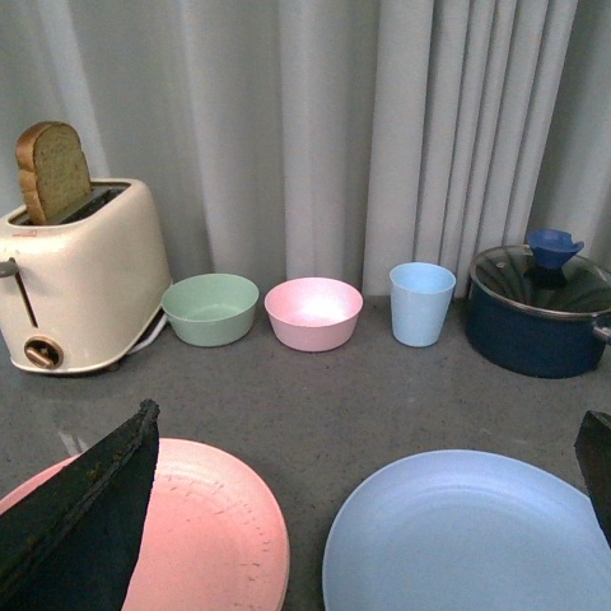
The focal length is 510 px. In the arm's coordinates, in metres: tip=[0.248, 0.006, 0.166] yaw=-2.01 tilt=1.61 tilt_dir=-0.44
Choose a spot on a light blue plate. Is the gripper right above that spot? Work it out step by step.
Light blue plate: pixel (449, 528)
Spot straight below the gripper: below the picture
Offset right in the picture ~ 0.083 m
Offset up in the picture ~ 0.188 m
Picture right, in the arm's axes = (cos(yaw), sin(yaw)) = (cos(-2.01), sin(-2.01)) = (-0.425, -0.905)
Picture up, in the arm's axes = (-sin(yaw), cos(yaw)) = (0.905, -0.425)
Move = offset right * picture right + offset up * picture up = 0.083 * (-0.425, -0.905) + 0.188 * (0.905, -0.425) = (0.135, -0.155) m
New position = tip + move = (0.248, 0.006) + (0.135, -0.155) = (0.383, -0.149) m
Distance to move = sqrt(0.135**2 + (-0.155)**2) = 0.206 m
Lined up (within 0.02 m)? 0.206 >= 0.02, so no
